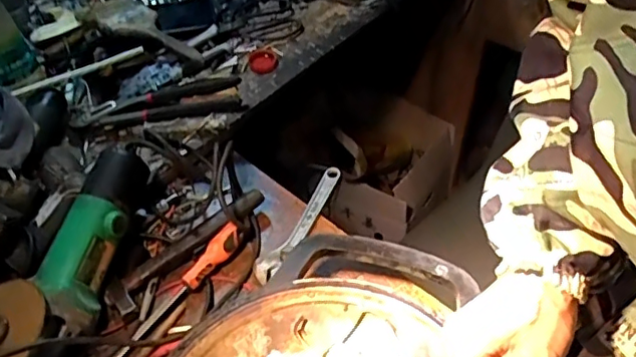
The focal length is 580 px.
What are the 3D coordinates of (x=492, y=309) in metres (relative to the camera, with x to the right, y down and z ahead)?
(0.118, 0.089, 0.392)

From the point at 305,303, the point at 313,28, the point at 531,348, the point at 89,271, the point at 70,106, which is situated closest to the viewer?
the point at 531,348

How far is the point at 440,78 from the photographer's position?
1.374m

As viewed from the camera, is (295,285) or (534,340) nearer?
(534,340)

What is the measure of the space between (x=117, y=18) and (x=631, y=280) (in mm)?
735

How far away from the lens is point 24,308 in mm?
519

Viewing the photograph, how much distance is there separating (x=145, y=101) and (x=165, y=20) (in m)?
0.178

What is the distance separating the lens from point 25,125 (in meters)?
0.688

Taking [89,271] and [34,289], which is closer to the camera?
[34,289]

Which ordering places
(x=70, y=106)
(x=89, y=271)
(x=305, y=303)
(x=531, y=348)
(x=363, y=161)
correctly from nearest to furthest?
(x=531, y=348), (x=305, y=303), (x=89, y=271), (x=70, y=106), (x=363, y=161)

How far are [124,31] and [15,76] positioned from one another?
15.9 centimetres

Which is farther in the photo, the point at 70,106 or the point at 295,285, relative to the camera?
the point at 70,106

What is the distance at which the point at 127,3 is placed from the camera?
35.82 inches

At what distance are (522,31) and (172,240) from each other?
81.6cm

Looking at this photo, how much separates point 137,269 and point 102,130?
228 mm

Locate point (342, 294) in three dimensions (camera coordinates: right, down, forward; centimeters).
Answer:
(2.3, 10.7, 53.4)

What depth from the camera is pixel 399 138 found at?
4.839ft

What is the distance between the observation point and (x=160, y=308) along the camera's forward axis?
0.620 m

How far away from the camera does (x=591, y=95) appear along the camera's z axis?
32.9 cm

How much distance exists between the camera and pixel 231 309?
1.727 ft

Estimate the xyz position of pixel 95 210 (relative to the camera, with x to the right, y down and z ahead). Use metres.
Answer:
(-0.230, 0.033, 0.597)

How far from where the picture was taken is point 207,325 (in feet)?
1.694

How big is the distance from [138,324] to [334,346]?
0.230m
